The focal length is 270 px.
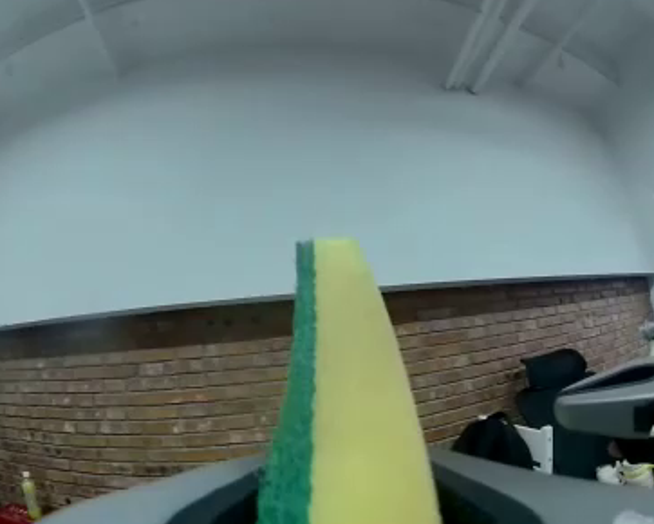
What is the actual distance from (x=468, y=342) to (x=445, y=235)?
50.9 cm

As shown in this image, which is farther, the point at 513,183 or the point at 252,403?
the point at 513,183

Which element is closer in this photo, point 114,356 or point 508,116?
point 114,356

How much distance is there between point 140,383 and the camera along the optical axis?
0.94 meters

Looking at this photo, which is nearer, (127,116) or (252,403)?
(252,403)

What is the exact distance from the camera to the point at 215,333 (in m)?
1.05

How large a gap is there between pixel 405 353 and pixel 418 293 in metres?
0.28

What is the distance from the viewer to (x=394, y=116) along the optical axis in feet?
4.64

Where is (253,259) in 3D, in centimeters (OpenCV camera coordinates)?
(-28.1, -1.5, 104.3)

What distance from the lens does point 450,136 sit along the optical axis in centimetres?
141.6

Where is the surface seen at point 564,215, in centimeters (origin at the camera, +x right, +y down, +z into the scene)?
(141.4, -34.1, 134.8)

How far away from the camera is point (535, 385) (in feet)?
3.03

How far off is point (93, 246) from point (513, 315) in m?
2.03

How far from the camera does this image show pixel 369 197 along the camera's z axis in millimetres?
1198

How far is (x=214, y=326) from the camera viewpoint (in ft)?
3.49

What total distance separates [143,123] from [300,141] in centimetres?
86.2

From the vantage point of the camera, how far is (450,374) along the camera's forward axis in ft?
3.53

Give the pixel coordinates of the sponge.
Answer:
(349, 456)
